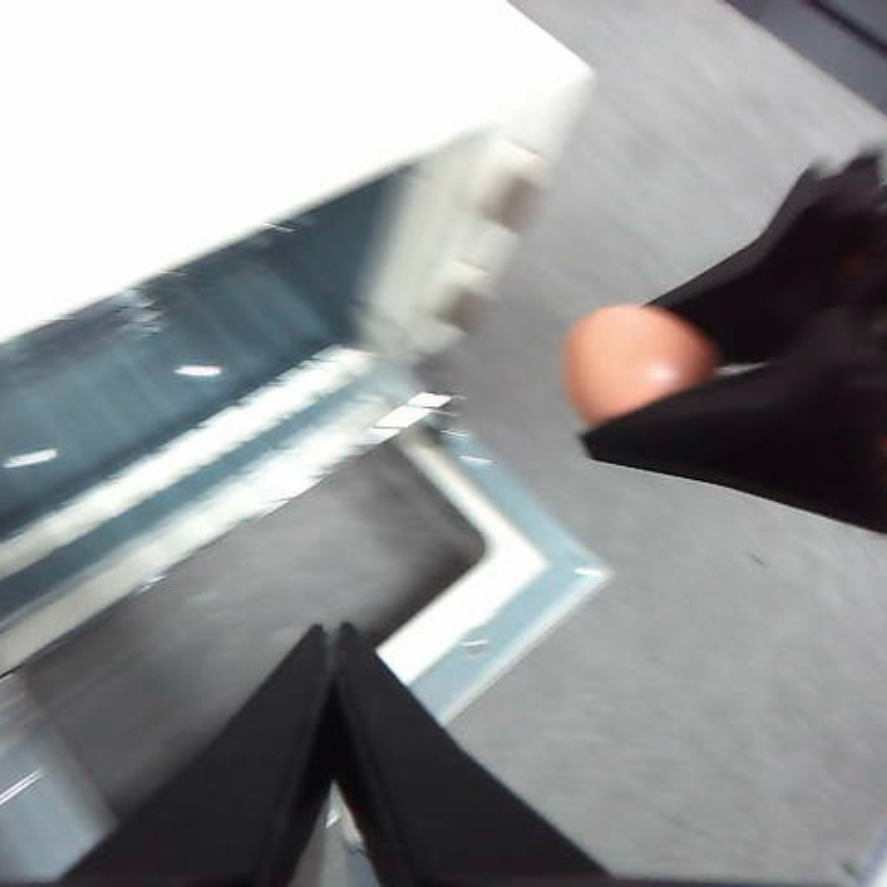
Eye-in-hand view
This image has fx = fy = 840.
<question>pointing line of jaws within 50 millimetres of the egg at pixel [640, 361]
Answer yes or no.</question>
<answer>no</answer>
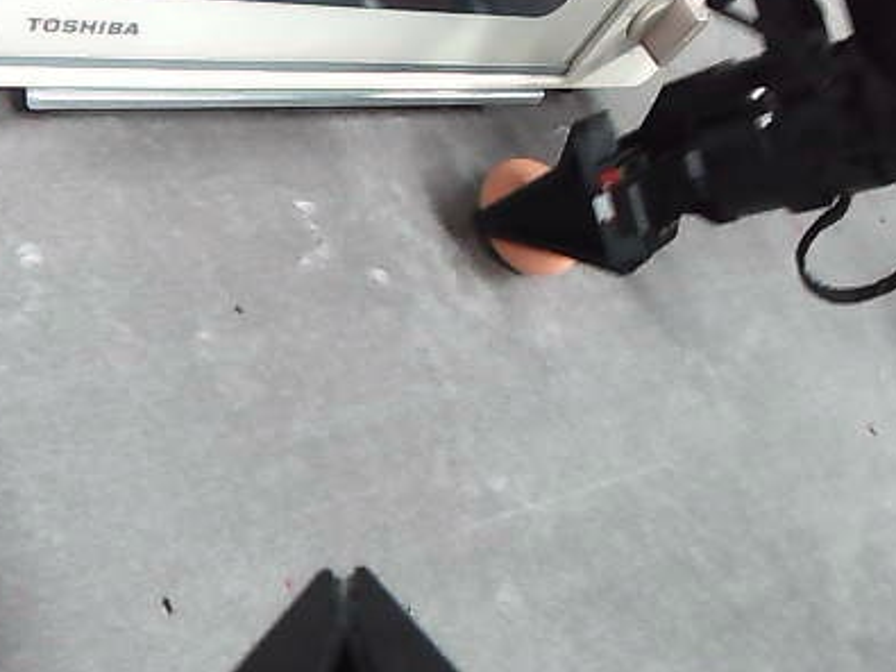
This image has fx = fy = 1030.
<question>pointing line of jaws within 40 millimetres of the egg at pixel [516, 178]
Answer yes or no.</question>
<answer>no</answer>
